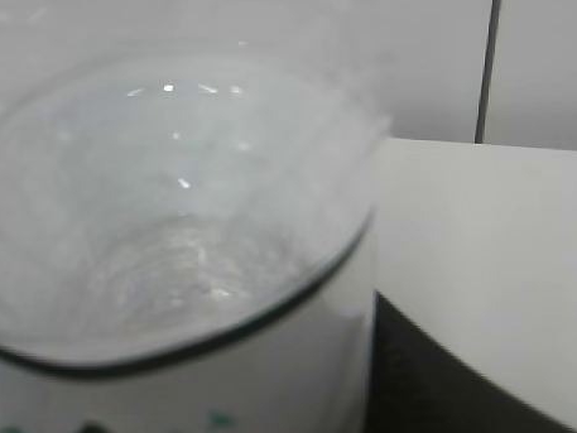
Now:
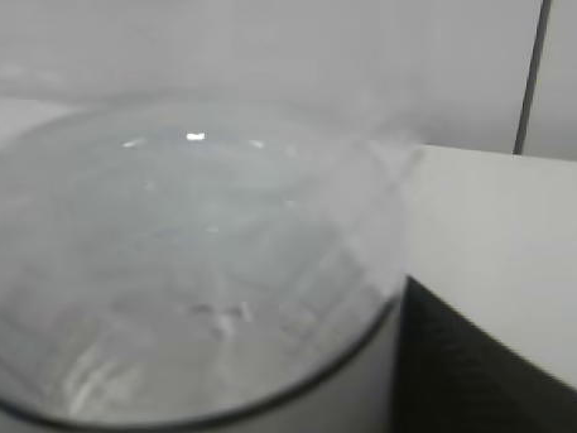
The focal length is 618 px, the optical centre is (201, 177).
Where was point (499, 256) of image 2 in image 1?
[461, 249]
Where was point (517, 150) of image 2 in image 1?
[478, 139]
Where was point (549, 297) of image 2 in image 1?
[506, 287]
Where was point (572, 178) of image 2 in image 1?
[529, 165]
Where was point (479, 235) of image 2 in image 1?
[443, 229]
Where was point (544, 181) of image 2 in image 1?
[503, 169]
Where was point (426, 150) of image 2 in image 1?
[394, 144]
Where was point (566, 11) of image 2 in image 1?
[516, 9]
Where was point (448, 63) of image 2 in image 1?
[410, 61]
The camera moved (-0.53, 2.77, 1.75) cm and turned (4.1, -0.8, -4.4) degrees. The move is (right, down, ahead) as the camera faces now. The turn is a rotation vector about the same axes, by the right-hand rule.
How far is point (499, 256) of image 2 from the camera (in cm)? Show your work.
In image 1: (461, 249)
Lens distortion: small
Without the rotation = (461, 249) rotated by (-4.1, 0.8, 4.4) degrees = (466, 315)
Parallax in y = 315 − 256 = 59 px
Pixels from centre = 315 − 177 = 138 px
Depth = (focal length × move down − pixels from centre × move ahead) ÷ parallax = (618 × 2.77 − 138 × 1.75) ÷ 59 = (1711.86 − 241.5) ÷ 59 = 1470.36 ÷ 59 = 24.9 cm
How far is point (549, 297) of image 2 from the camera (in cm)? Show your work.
In image 1: (506, 287)
Lens distortion: small
Without the rotation = (506, 287) rotated by (-4.1, 0.8, 4.4) degrees = (511, 358)
Parallax in y = 358 − 297 = 61 px
Pixels from centre = 358 − 177 = 181 px
Depth = (focal length × move down − pixels from centre × move ahead) ÷ parallax = (618 × 2.77 − 181 × 1.75) ÷ 61 = (1711.86 − 316.75) ÷ 61 = 1395.11 ÷ 61 = 22.9 cm
